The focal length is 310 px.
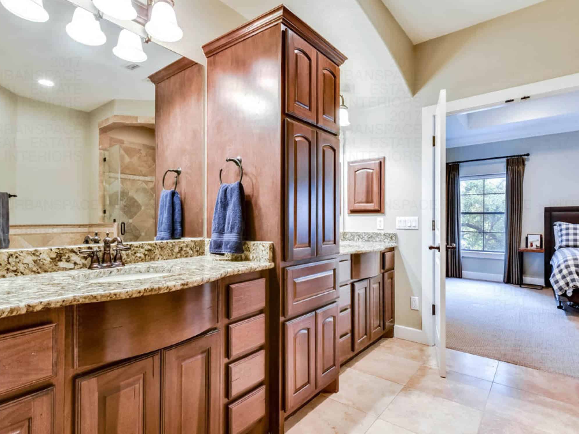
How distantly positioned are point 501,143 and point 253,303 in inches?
235

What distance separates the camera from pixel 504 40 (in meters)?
2.44

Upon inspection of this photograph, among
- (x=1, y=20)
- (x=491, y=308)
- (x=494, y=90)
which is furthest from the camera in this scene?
(x=491, y=308)

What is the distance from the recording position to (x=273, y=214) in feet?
5.27

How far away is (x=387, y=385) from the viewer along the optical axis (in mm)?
2113

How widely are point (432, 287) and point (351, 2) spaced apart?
92.3 inches

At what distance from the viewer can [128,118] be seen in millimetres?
1669

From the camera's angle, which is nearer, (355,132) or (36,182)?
(36,182)

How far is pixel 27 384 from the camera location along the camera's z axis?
82 cm

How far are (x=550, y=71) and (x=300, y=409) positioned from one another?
2.91 meters

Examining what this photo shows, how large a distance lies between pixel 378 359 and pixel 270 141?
6.51 ft

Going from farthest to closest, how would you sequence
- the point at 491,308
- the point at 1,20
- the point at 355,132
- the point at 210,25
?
1. the point at 491,308
2. the point at 355,132
3. the point at 210,25
4. the point at 1,20

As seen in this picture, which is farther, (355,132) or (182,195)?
(355,132)

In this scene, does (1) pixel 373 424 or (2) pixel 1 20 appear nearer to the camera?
(2) pixel 1 20

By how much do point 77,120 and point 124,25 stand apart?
595 millimetres

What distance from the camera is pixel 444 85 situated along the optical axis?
2706 millimetres

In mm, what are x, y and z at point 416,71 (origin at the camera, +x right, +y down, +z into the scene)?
(1188, -1362, 2885)

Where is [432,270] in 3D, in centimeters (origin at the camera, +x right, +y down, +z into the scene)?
(128, 48, 275)

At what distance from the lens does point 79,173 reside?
1441 millimetres

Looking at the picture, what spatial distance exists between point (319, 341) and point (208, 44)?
192cm

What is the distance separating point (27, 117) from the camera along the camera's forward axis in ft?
4.27

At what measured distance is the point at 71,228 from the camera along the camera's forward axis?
1421 mm

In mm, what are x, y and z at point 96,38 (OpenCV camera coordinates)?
(-944, -873, 1497)
